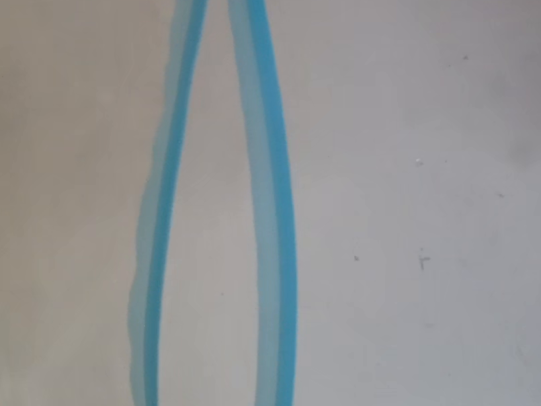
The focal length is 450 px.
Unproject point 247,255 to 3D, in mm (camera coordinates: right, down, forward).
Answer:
(-13, 25, 226)

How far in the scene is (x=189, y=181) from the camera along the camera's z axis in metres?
0.23

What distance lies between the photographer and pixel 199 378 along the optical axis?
0.22 m

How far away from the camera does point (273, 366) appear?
0.725 feet

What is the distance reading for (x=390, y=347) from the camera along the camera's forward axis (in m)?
0.22

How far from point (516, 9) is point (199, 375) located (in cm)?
21.3

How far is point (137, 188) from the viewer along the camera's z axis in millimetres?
228

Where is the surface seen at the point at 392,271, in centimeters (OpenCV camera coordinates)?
(5.3, 3.1, 22.8)

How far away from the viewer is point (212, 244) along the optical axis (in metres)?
0.23

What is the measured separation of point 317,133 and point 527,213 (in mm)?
96

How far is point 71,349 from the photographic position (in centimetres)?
21.8

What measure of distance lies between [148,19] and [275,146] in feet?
0.30

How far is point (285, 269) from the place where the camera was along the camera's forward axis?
226 millimetres

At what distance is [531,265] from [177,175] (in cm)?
16.4

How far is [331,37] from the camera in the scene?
0.783 ft

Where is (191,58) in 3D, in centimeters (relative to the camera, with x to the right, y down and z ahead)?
(-4.2, -6.9, 23.6)

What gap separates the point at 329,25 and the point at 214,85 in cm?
6.0

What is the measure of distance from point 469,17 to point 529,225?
9.2 centimetres
